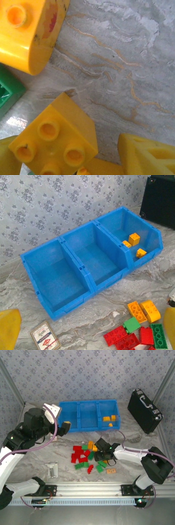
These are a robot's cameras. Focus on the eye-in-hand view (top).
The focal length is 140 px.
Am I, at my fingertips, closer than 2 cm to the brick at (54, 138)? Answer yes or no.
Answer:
No.
